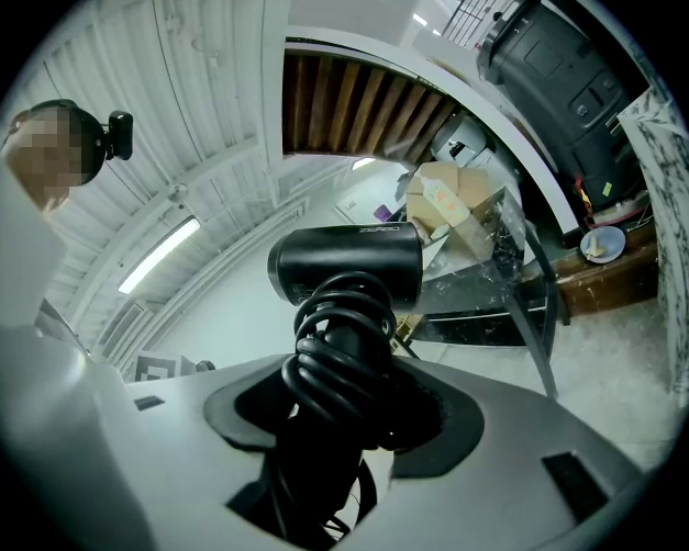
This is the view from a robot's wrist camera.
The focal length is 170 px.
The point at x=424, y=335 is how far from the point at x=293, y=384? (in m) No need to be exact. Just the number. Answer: 1.2
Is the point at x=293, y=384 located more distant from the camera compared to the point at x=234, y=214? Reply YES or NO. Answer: NO
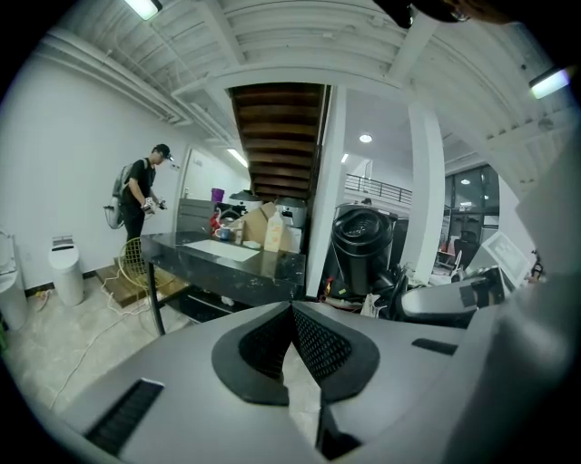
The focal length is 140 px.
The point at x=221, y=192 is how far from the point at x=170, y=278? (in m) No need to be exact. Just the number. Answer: 1.1
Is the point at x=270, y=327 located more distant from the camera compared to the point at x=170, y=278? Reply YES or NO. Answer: NO
